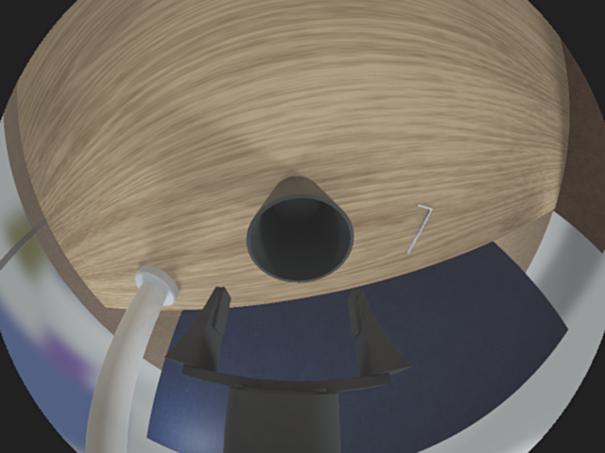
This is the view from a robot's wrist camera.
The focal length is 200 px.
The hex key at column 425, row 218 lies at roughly 25 cm from the camera.
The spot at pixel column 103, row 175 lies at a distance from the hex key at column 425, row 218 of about 49 cm.
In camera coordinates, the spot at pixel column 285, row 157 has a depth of 21 cm.
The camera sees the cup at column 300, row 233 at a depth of 23 cm.
